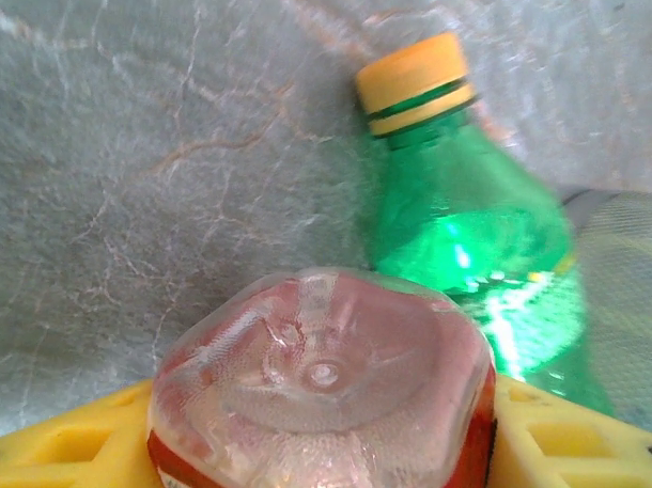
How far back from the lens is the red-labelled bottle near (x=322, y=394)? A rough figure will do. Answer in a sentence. The distance from the camera to the red-labelled bottle near (x=322, y=394) comes out to 7 cm.
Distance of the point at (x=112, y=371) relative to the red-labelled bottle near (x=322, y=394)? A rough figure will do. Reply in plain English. Straight-line distance, the red-labelled bottle near (x=322, y=394) to the point at (x=112, y=371): 6 cm.
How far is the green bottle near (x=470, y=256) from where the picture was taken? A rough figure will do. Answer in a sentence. The distance from the camera to the green bottle near (x=470, y=256) is 12 cm.
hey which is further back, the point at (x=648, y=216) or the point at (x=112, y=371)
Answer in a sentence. Between the point at (x=648, y=216) and the point at (x=112, y=371), the one lying at greater depth is the point at (x=648, y=216).
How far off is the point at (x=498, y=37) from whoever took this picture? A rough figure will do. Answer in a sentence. The depth of the point at (x=498, y=37) is 17 cm.
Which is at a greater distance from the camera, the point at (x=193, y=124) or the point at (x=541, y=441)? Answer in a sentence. From the camera's viewpoint, the farther of the point at (x=193, y=124) and the point at (x=541, y=441) is the point at (x=193, y=124).
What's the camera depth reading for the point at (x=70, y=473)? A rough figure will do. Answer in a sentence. The depth of the point at (x=70, y=473) is 6 cm.
